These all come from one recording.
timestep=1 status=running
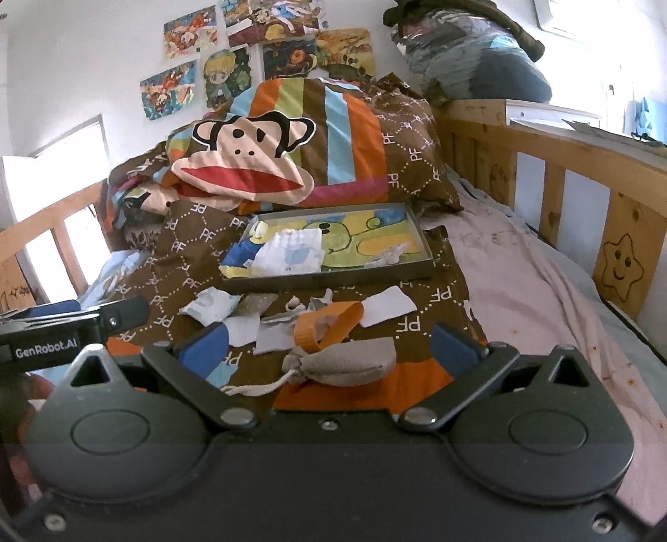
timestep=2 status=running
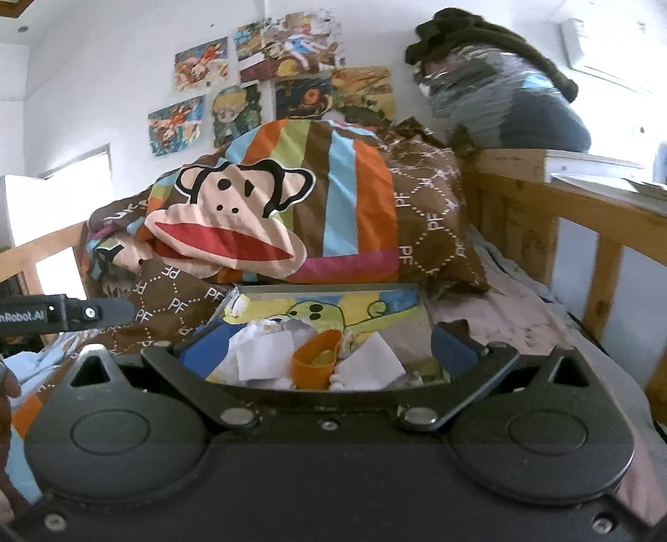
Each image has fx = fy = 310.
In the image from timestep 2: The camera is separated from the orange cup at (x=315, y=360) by 41.8 centimeters.
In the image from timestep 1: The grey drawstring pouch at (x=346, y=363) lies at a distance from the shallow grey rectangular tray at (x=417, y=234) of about 38.2 centimeters.
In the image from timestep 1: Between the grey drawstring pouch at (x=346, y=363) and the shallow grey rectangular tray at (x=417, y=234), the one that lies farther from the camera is the shallow grey rectangular tray.
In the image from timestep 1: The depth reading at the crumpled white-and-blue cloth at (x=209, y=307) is 44.2 centimeters.
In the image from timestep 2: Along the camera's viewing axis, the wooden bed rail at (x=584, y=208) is 42.8 centimeters out.
